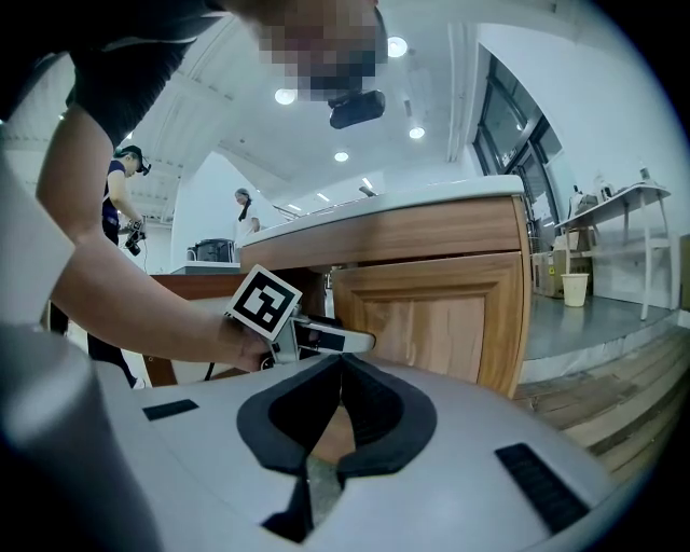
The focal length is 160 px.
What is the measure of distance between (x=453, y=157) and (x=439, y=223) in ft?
24.294

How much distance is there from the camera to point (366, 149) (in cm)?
537.2

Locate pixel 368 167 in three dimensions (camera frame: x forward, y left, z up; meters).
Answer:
(6.046, -1.044, 4.330)

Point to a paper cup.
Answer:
[575,287]

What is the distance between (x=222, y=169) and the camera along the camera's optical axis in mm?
2964

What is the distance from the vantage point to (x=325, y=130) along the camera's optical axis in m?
4.434

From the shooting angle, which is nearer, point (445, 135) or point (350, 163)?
point (445, 135)

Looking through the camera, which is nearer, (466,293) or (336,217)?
(466,293)

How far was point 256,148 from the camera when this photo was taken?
15.712 ft

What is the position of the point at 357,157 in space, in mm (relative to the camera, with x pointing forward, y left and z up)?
(5731, -575, 4568)

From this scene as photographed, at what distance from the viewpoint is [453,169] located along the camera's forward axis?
15.846ft

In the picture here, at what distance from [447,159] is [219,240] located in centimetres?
764.0

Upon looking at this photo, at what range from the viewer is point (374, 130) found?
444.9cm

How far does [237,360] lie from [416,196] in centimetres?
32.0

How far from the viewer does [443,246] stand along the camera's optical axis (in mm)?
192

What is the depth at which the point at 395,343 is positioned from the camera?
0.741 ft

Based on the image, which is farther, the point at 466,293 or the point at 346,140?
the point at 346,140

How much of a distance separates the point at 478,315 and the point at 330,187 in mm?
7858
